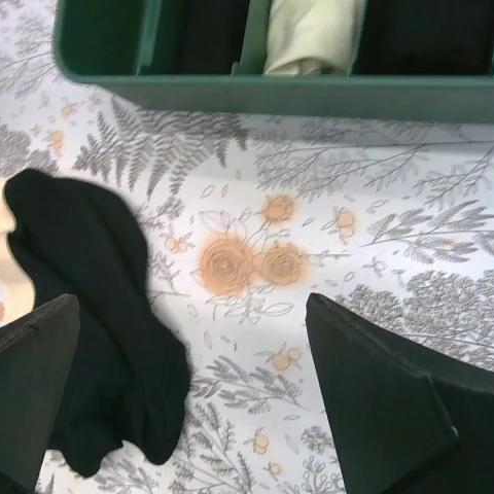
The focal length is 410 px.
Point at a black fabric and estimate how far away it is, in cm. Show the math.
Position in the image: (77, 241)
Endpoints: (73, 180), (126, 439)
Size in pixels = sqrt((126 - 73)^2 + (439 - 180)^2) = 264 px
Actual size ≈ 21.1 cm
Distance from the camera = focal length * actual size / size in pixels = 410 * 21.1 / 264 = 32.8 cm
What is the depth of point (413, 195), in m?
0.25
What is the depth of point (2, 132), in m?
0.39
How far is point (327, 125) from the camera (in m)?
0.27
